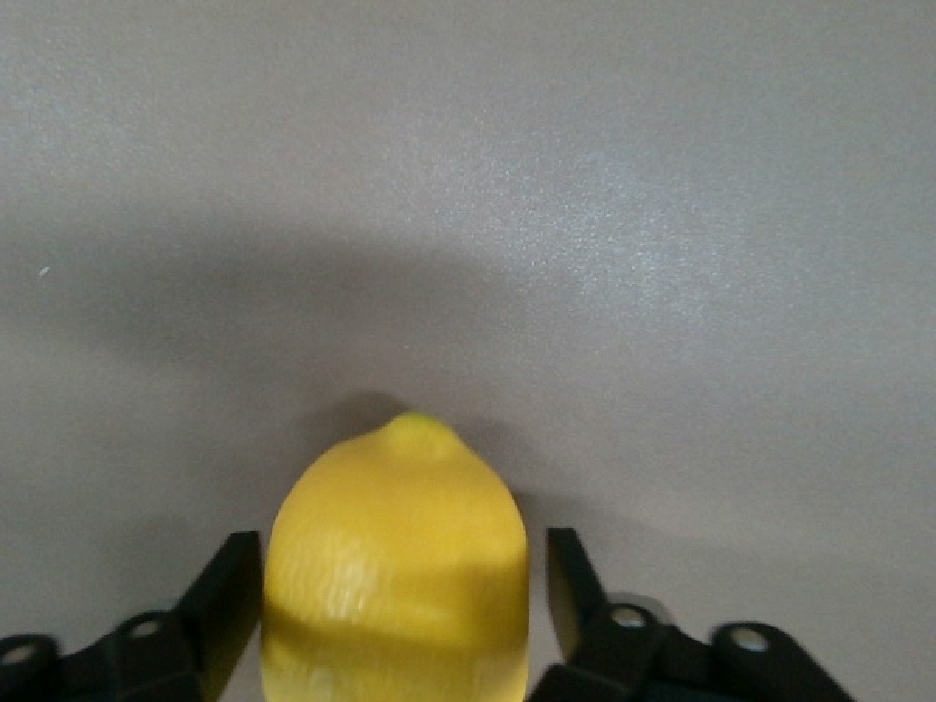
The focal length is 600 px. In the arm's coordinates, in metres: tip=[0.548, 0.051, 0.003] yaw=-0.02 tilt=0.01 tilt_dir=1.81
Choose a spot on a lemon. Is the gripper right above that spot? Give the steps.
Lemon: at (398, 572)
Where the gripper would land: (403, 550)
Error right in the image ≈ 0.002 m
Error up in the image ≈ 0.016 m, after correcting for the viewing angle (in raw pixels, the point is below the landing spot)
Image right, in the arm's axes = (cos(yaw), sin(yaw)) = (cos(-0.02), sin(-0.02)) = (1.000, -0.020)
Image up, in the arm's axes = (-sin(yaw), cos(yaw)) = (0.020, 1.000)
Move = error right × image right + error up × image up = 0.002 × (1.000, -0.020) + 0.016 × (0.020, 1.000) = (0.002, 0.016) m
Target = tip + move = (0.548, 0.051) + (0.002, 0.016) = (0.550, 0.067) m
Length of the move = √(0.002² + 0.016²) = 0.016 m
Lined up (within 0.02 m)? 0.016 < 0.02, so yes
